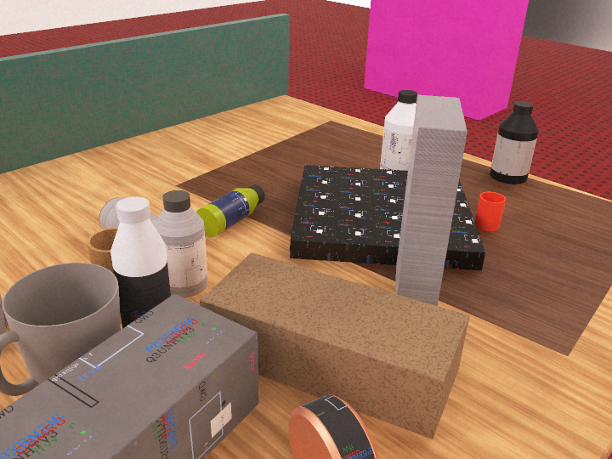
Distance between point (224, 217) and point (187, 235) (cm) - 15.2 centimeters
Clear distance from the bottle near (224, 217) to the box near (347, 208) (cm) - 5.1 centimeters
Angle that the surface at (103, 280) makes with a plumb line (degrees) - 4 degrees
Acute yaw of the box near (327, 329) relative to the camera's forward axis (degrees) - 65 degrees
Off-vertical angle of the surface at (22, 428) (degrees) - 90 degrees
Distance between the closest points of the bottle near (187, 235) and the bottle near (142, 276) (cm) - 4.7 centimeters
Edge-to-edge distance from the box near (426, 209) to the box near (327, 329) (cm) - 5.2 centimeters
